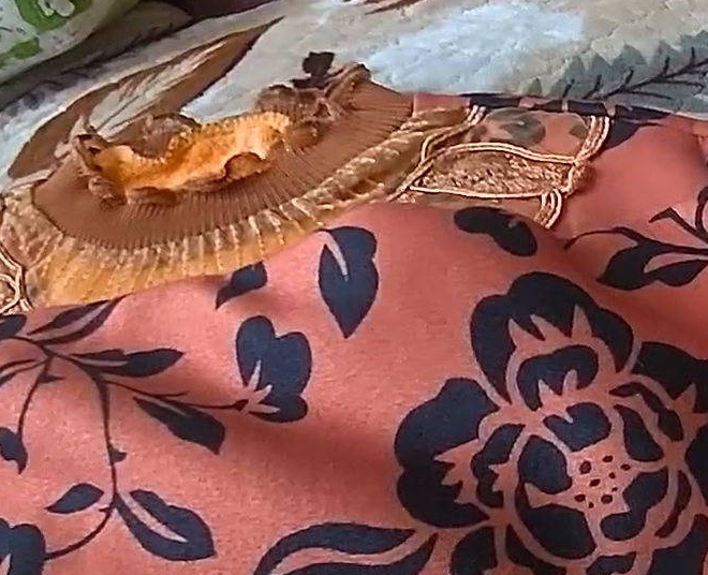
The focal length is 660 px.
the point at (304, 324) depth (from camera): 15.2 cm
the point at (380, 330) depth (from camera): 14.3 cm
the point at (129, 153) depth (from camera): 26.7 cm
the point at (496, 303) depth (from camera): 13.8 cm
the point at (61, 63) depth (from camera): 43.2 cm
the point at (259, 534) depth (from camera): 12.0 cm
